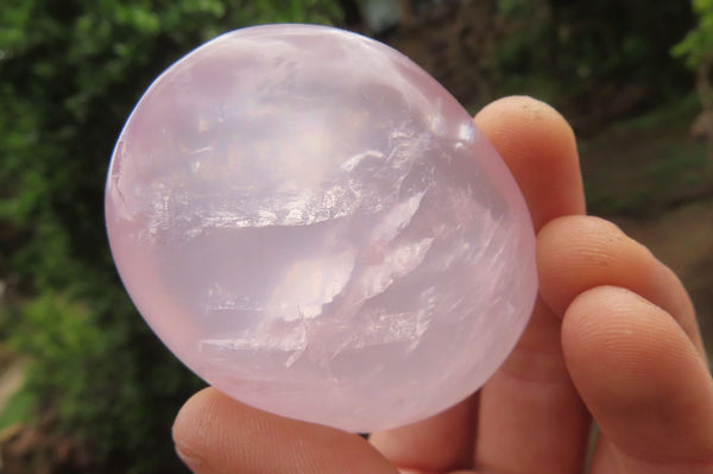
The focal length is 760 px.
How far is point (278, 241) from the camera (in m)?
0.105
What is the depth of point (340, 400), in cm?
11.2
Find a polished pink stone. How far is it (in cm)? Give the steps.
Pixel: (320, 228)
Endpoints: (142, 100), (505, 356)
Apparent size = √((505 − 142)² + (356 − 100)²) = 444 px
Actual size ≈ 6.4 cm
Depth = focal length × actual size / apparent size = 760 × 6.4 / 444 = 11.0 cm
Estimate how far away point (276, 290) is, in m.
0.105
